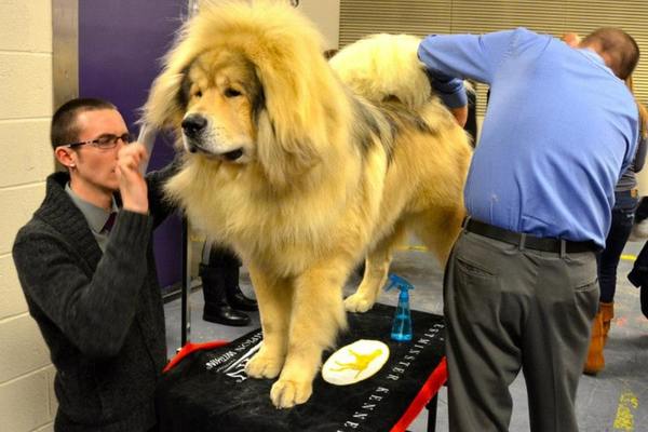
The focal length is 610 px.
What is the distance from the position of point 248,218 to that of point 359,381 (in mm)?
633

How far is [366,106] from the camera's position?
204cm

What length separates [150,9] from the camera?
11.6 feet

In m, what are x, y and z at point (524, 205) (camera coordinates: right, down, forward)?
(0.53, -0.03, 1.61)

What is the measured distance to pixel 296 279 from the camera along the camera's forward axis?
185cm

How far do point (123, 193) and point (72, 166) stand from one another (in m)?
0.26

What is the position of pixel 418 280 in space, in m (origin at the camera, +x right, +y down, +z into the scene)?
(0.78, 0.53, 5.00)

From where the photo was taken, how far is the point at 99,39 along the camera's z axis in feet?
10.3

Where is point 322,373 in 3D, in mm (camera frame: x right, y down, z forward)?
(-5, 496, 1923)

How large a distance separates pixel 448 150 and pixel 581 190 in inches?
31.7

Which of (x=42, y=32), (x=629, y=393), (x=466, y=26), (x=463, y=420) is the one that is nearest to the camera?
(x=463, y=420)

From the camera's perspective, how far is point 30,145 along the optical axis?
2.12 m

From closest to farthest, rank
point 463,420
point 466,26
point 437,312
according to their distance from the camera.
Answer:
point 463,420, point 437,312, point 466,26

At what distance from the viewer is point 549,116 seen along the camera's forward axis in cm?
157

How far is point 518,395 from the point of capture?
311 centimetres

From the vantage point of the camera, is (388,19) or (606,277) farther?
(388,19)

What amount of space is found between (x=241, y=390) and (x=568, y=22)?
656 centimetres

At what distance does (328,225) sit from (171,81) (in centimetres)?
61

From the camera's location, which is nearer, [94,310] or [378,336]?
[94,310]

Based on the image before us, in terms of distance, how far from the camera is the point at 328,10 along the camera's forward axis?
21.5 feet

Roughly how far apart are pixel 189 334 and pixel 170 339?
18.4 inches

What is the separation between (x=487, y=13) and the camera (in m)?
7.04
